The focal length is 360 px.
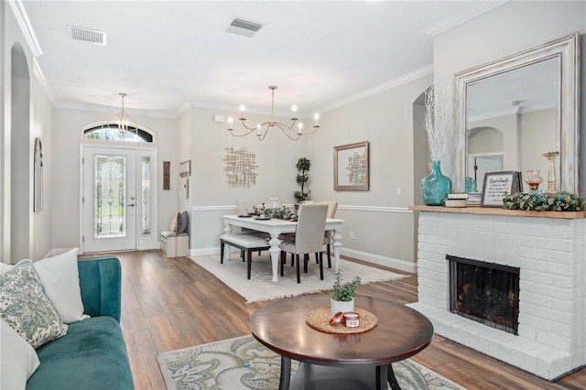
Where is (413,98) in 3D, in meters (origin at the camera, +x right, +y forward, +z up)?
(1.61, 4.83, 1.29)

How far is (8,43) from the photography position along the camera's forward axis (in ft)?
9.16

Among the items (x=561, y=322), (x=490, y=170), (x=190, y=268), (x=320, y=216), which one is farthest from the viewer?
(x=190, y=268)

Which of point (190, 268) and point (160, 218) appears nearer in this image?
point (190, 268)

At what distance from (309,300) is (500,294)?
1.52 metres

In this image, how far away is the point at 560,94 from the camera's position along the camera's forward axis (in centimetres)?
252

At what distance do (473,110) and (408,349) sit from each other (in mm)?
2383

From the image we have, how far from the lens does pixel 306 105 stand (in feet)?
21.6

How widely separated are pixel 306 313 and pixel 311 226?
2.41 meters

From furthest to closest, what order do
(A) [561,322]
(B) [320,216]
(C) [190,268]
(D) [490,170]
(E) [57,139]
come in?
1. (E) [57,139]
2. (C) [190,268]
3. (B) [320,216]
4. (D) [490,170]
5. (A) [561,322]

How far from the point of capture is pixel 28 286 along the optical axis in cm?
174

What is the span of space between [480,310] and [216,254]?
14.9 feet

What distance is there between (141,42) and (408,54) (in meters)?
2.93

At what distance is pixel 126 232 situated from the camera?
690cm

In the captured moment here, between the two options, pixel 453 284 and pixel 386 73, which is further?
pixel 386 73

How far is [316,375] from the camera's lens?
6.08ft

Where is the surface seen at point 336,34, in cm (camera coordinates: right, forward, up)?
(43, 358, 159)

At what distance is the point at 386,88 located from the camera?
17.2 ft

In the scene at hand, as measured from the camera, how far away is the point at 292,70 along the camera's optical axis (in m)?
4.64

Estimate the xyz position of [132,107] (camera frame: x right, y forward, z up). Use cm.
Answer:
(-297, 666, 161)

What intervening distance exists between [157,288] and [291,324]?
9.64 feet

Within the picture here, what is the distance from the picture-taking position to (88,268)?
217cm

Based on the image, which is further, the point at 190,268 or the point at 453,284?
the point at 190,268
